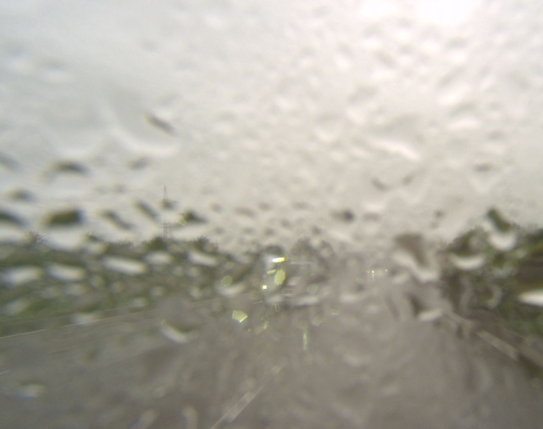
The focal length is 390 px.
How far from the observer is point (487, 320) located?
9138 millimetres

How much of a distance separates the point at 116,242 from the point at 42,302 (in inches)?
2554

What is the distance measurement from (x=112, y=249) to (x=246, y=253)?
2836cm

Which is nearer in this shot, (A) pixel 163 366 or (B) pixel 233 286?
(A) pixel 163 366

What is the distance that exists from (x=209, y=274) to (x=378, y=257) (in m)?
37.1

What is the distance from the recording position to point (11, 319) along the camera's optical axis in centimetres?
2000

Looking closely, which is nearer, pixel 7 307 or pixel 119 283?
pixel 7 307

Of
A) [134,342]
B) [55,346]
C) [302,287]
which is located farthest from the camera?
[302,287]

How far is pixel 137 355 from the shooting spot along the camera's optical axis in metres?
8.69

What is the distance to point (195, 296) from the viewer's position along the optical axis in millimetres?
31096

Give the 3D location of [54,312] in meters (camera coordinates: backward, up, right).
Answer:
(-21.89, -5.02, -10.12)

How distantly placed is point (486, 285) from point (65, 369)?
415 inches

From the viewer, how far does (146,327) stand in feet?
43.9

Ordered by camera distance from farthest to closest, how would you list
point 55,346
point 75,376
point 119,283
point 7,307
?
1. point 119,283
2. point 7,307
3. point 55,346
4. point 75,376

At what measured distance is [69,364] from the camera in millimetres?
8262

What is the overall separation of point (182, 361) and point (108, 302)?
20.1m

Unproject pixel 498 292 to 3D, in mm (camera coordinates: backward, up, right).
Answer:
(-9407, -2091, 6194)

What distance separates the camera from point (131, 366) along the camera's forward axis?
25.0 ft

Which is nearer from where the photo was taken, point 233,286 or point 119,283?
point 119,283

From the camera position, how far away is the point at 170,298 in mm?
28305

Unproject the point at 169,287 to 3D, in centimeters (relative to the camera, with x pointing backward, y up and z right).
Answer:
(-3447, -619, -781)

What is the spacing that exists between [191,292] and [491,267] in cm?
2892

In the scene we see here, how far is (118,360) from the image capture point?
8227 millimetres
